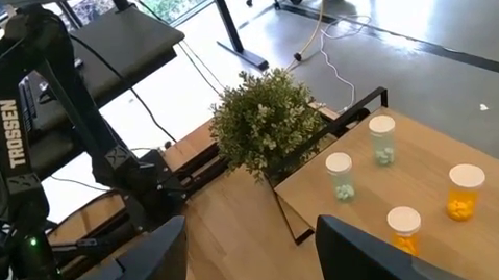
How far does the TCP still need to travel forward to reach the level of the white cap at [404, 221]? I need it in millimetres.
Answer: 164 mm
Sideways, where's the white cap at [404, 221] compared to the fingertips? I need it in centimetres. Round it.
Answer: 15 cm to the right
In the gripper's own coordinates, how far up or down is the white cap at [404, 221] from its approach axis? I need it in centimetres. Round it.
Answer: 9 cm down
